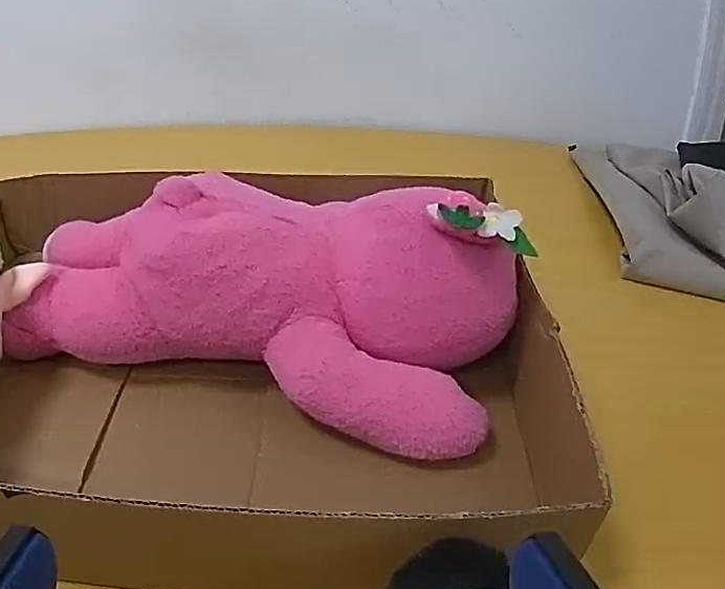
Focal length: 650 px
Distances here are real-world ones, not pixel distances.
The straight-line distance between point (658,358) and point (239,465) is 35.0 centimeters.
Behind point (47,191), at a greater camera distance, sits point (513,88), by 38.0 centimeters.
The nearer to the camera, of point (361,165) and point (239,465), is point (239,465).
In this image, the depth of point (512,297) is roughly 40.5 centimeters.
The actual distance between point (47,191) and point (361,165) is close to 39.2 centimeters.
